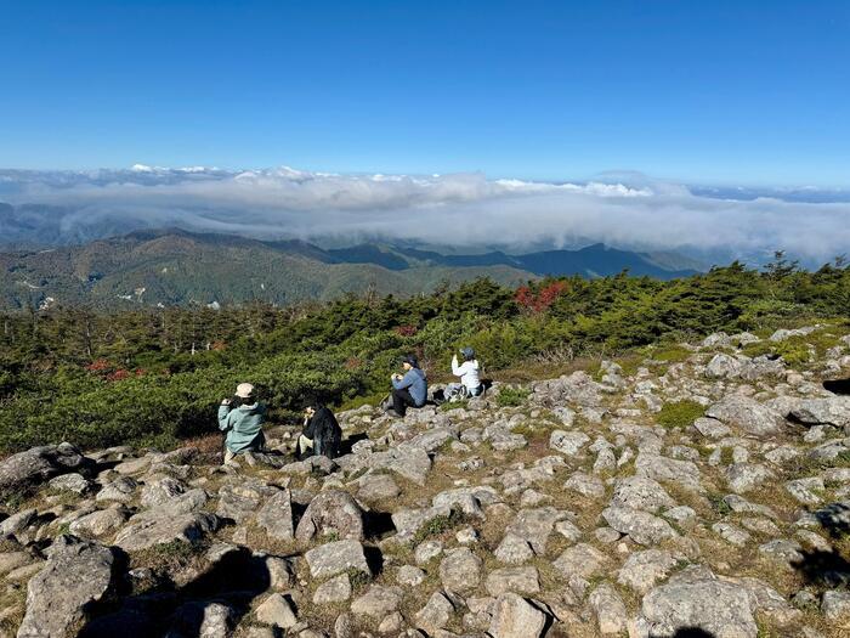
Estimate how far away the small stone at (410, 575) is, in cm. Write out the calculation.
Edges: (396, 576), (425, 576)
Physical span ≈ 37.9 cm
Span in pixels = 425 − 396 = 29 px
Focal length ≈ 490 px
Depth = focal length × physical span / span in pixels = 490 × 37.9 / 29 = 640.4 cm
